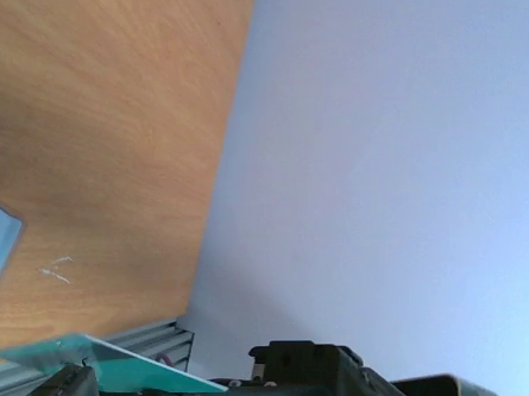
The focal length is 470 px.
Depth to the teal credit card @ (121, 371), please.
15.1 centimeters

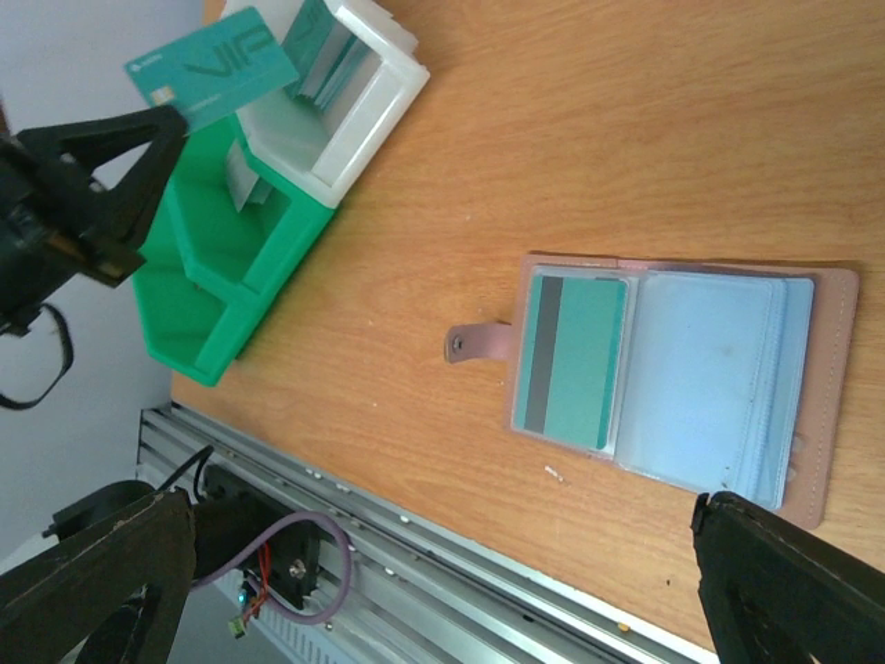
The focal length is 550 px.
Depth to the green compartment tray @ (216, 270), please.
44.5 centimeters

